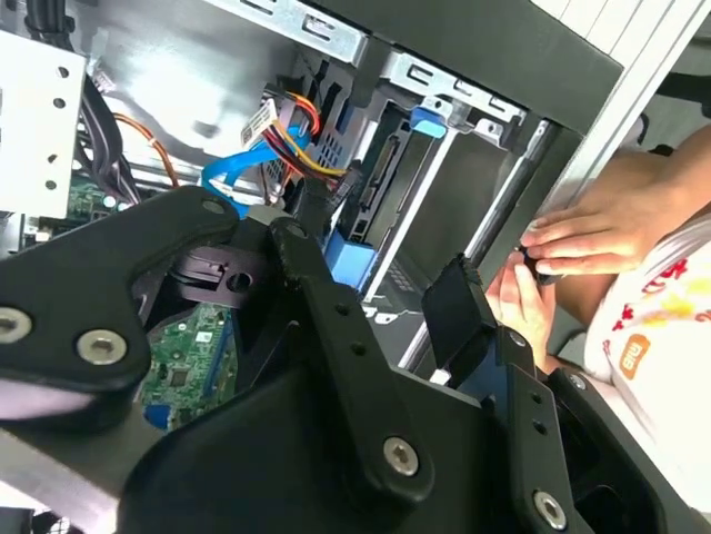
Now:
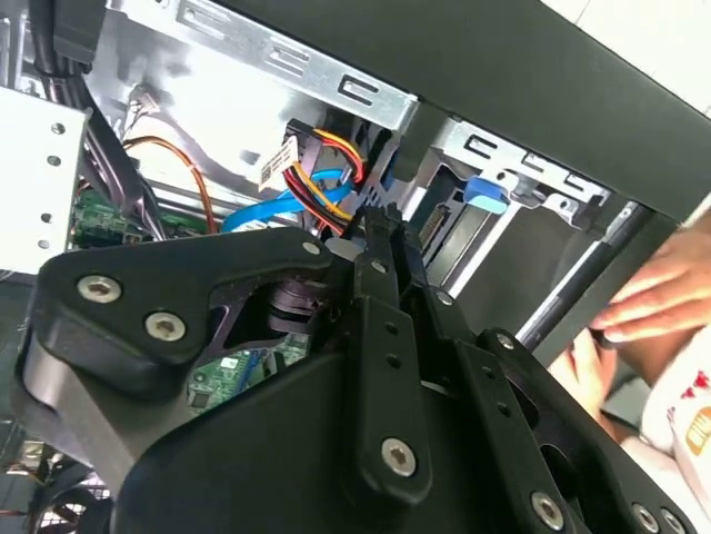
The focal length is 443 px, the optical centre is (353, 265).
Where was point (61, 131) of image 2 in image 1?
[65, 75]
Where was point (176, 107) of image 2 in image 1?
[131, 84]
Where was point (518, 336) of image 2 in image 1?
[467, 251]
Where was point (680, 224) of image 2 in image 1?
[583, 137]
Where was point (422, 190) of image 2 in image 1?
[374, 124]
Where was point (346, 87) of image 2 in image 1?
[308, 25]
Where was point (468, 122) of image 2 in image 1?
[408, 53]
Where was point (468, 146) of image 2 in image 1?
[410, 75]
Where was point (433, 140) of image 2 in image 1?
[382, 71]
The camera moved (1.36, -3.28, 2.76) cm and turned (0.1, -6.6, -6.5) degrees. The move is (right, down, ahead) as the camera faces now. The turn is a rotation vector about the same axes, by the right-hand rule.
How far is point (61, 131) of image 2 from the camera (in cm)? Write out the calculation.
Same point in image 1: (65, 75)
Lens distortion: small
With the camera's turn undone = (65, 75) rotated by (-0.1, 6.6, 6.5) degrees = (154, 61)
Disparity in x = 154 - 61 = 93 px
Pixels from centre = 154 - 353 = -199 px
Depth = (focal length * move right - pixels from centre * move ahead) / disparity = (443 * 1.36 - (-199) * 2.76) / 93 = (602.48 - (-549.24)) / 93 = 1151.72 / 93 = 12.4 cm
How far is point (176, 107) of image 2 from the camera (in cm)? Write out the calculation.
Same point in image 1: (131, 84)
Lens distortion: small
With the camera's turn undone = (131, 84) rotated by (-0.1, 6.6, 6.5) degrees = (212, 73)
Disparity in x = 212 - 176 = 36 px
Pixels from centre = 212 - 353 = -141 px
Depth = (focal length * move right - pixels from centre * move ahead) / disparity = (443 * 1.36 - (-141) * 2.76) / 36 = (602.48 - (-389.16)) / 36 = 991.64 / 36 = 27.5 cm
